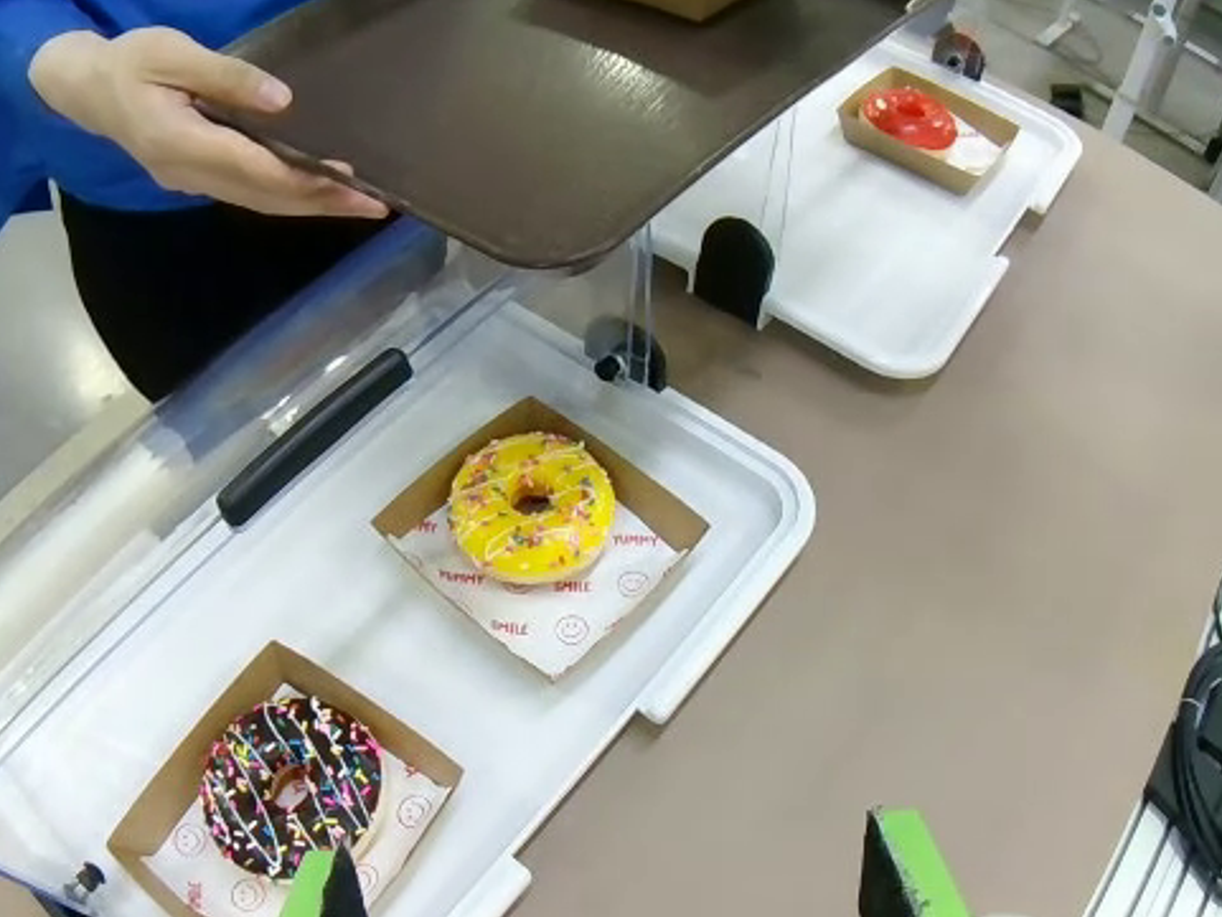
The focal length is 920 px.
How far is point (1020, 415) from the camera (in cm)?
59.3
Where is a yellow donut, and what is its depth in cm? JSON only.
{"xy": [532, 499], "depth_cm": 51.8}
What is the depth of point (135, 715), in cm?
47.4
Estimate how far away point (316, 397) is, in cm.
34.9
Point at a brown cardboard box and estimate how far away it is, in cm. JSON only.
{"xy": [671, 519], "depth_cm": 51.7}
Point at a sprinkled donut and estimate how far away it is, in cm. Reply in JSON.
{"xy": [293, 770], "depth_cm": 42.1}
